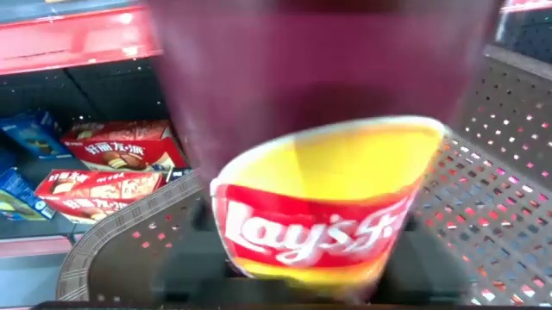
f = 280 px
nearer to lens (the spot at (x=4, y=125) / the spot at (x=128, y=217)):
the spot at (x=128, y=217)
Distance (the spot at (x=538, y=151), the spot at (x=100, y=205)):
62.0 cm
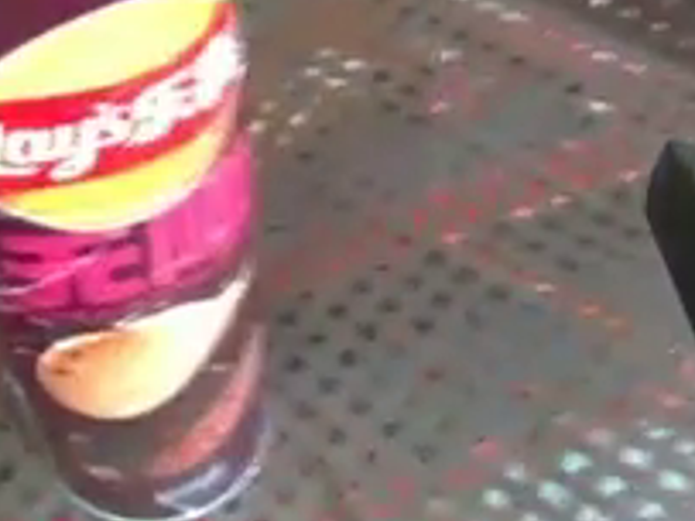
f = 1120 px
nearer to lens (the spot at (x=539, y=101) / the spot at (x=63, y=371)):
the spot at (x=63, y=371)
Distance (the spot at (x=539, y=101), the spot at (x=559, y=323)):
9.1 cm
